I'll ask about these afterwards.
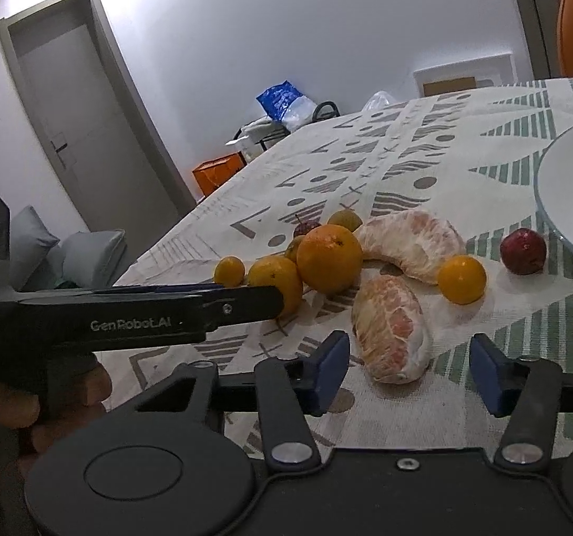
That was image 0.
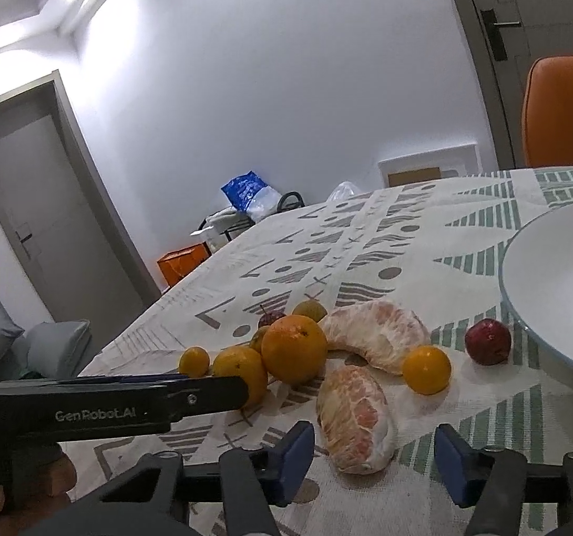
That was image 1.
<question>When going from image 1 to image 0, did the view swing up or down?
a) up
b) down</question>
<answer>b</answer>
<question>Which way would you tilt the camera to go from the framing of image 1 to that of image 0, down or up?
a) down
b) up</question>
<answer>a</answer>
